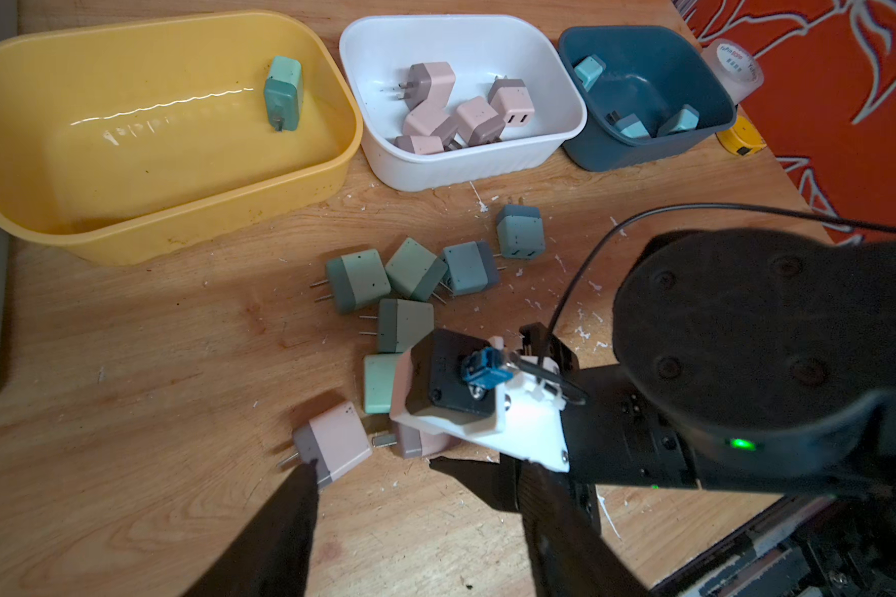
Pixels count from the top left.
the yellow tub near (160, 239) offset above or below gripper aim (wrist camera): up: 0.005 m
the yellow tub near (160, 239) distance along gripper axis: 0.171 m
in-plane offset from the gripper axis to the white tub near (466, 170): right: 0.051 m and up: 0.030 m
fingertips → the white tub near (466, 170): 0.294 m
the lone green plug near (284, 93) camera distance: 0.303 m
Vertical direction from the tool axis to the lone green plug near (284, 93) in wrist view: up
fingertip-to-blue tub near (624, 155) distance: 0.413 m
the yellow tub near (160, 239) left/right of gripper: left
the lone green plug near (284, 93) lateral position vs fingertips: left: 0.116 m
